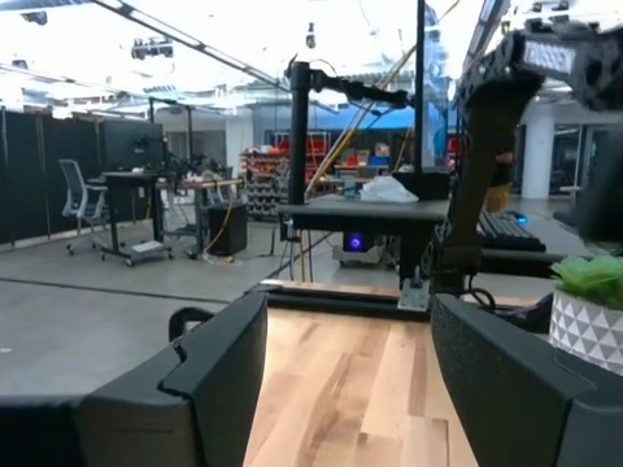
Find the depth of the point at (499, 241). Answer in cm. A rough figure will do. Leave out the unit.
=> 97
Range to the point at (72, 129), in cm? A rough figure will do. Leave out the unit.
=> 433
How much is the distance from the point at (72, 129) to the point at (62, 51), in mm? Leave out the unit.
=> 1045
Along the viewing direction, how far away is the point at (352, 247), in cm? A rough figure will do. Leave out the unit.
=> 381
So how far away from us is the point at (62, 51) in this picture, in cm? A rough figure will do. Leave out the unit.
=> 466
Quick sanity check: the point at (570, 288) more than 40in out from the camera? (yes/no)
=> No
